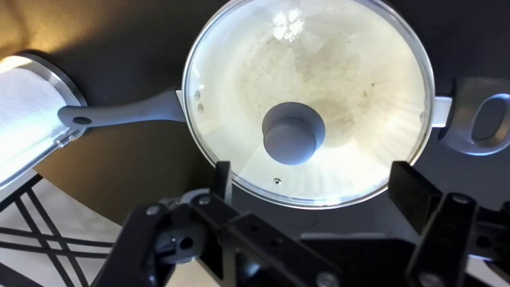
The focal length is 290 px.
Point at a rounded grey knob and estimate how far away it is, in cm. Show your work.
Position in the image: (292, 133)
Opposite edges: (293, 102), (293, 165)
Size in pixels = 165 - 102 = 63 px
Real size ≈ 6.2 cm
Depth = focal length * real size / size in pixels = 290 * 6.2 / 63 = 28.5 cm
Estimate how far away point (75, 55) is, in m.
0.447
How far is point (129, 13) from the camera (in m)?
0.383
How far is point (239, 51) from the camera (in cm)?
36.8
